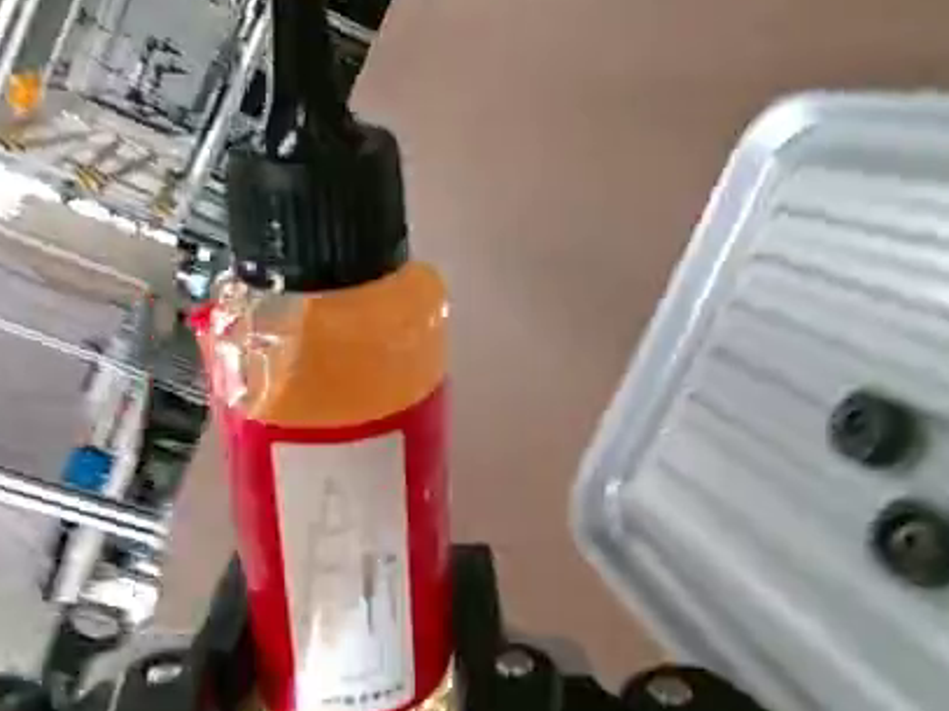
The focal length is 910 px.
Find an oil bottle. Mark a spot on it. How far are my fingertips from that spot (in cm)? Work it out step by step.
Where the fingertips would meet: at (368, 581), depth ≈ 15.6 cm
Oil bottle: at (325, 343), depth ≈ 10.5 cm
Forward = object depth − fingertip depth = 10.5 − 15.6 = -5.1 cm
Right of the fingertips ≈ -0.2 cm
Down from the fingertips ≈ -4.6 cm
Straight-line distance = √(forward² + right² + down²) = √((-5.1)² + (-0.2)² + (-4.6)²) = 6.9 cm
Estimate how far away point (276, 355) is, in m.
0.105
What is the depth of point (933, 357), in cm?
25.9
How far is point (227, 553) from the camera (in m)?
0.934
